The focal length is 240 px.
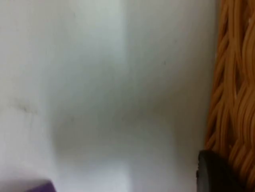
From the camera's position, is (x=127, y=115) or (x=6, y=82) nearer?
(x=6, y=82)

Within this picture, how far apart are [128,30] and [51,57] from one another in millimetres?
36

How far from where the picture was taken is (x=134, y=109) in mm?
122

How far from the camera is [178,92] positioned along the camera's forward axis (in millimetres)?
129

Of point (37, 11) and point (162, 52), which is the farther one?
point (162, 52)

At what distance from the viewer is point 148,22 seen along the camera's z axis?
0.374 ft

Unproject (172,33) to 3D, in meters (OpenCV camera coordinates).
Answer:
(0.021, -0.033, 0.119)

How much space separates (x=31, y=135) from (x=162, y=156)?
6.9cm

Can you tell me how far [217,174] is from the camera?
0.114 meters

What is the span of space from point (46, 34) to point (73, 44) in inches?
0.45

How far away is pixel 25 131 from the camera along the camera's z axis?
10.7 cm

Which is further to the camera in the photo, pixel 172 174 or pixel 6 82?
pixel 172 174

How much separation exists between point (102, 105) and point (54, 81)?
0.95 inches

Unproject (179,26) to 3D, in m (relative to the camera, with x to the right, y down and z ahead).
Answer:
(0.025, -0.036, 0.120)

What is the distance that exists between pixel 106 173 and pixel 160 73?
5.7cm

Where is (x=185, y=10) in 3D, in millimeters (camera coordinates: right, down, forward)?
(27, -43, 119)

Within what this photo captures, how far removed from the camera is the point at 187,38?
0.403 feet

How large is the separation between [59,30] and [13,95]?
0.108 ft

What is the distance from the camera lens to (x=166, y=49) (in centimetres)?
12.0

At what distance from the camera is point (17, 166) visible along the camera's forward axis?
10.9cm

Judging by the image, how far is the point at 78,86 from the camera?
11.0 cm
